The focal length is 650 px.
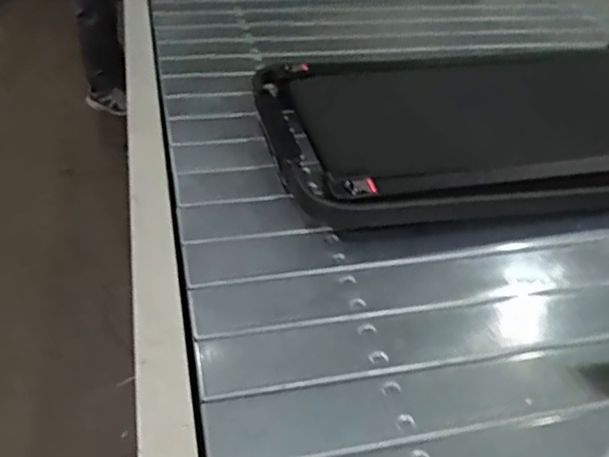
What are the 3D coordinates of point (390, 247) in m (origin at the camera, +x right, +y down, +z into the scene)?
(0.135, 0.030, 1.021)

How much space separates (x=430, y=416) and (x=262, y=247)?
1.296ft

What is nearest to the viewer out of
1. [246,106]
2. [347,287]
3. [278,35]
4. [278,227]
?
[347,287]

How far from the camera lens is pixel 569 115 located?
4.527ft

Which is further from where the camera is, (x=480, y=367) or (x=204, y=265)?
(x=204, y=265)

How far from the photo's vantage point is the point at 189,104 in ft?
4.628

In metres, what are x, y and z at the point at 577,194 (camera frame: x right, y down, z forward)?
(0.471, -0.059, 1.117)

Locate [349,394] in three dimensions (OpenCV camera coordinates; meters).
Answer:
(0.055, 0.203, 0.790)

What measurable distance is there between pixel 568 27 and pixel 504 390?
160.4 cm

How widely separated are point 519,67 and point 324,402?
0.923m

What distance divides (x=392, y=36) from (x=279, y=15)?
35.5cm

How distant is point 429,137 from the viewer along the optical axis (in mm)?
1370

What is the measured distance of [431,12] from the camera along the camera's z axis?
6.718 ft

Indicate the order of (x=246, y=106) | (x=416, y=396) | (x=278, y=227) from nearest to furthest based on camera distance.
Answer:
(x=416, y=396), (x=278, y=227), (x=246, y=106)

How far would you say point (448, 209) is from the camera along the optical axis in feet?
3.450

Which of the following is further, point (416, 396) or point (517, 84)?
point (517, 84)

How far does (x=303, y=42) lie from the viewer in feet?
5.959

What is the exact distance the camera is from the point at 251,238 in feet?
3.460

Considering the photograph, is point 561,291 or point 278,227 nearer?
point 561,291

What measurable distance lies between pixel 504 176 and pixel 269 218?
1.307ft

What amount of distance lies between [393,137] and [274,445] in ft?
2.632

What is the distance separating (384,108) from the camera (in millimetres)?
1360

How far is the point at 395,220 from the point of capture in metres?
1.045
